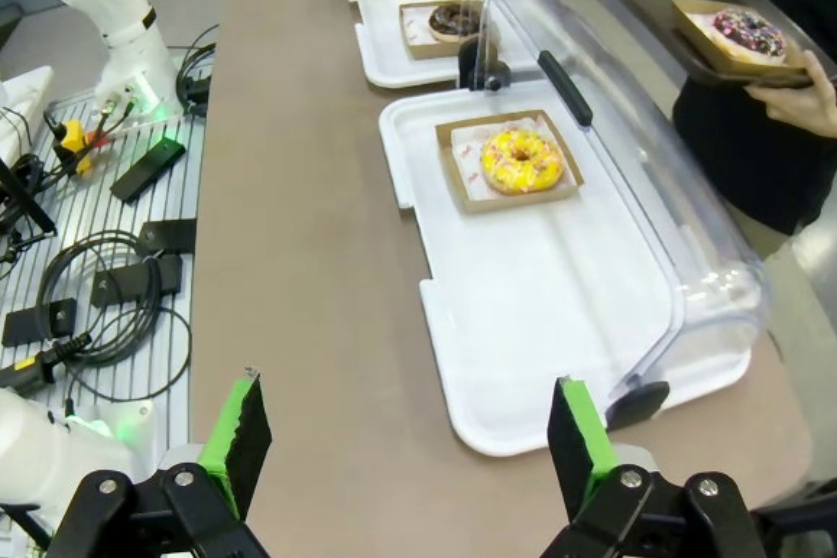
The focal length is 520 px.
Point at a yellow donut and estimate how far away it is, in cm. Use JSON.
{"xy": [521, 162], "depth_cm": 57.5}
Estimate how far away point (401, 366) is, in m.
0.484
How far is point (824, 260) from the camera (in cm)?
141.8
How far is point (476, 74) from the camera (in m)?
0.643
